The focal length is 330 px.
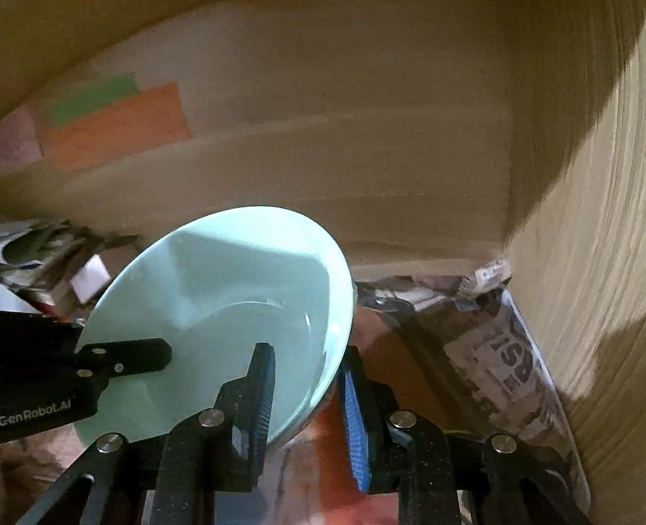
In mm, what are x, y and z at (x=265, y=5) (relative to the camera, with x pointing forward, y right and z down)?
(226, -46, -226)

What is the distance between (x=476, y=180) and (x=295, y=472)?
304mm

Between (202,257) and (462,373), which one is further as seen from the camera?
(462,373)

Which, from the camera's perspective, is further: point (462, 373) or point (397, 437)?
point (462, 373)

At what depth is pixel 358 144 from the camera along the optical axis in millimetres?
296

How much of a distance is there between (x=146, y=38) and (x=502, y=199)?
1.289 ft

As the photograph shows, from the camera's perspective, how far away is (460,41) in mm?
228

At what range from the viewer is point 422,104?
268mm

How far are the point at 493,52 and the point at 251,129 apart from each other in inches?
9.41

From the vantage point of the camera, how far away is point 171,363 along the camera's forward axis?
171mm

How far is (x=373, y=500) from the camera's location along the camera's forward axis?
0.602ft

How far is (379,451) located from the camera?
6.9 cm

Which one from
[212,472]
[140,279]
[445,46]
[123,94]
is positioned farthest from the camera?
[123,94]

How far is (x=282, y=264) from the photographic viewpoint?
17.5 centimetres

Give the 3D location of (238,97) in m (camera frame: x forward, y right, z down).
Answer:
(0.278, -0.076, -0.155)

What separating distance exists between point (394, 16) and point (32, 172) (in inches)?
19.15

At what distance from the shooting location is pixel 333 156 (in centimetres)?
30.5

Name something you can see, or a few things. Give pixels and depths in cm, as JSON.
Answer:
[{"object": "wooden back wall", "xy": [366, 186], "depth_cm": 31.9}]
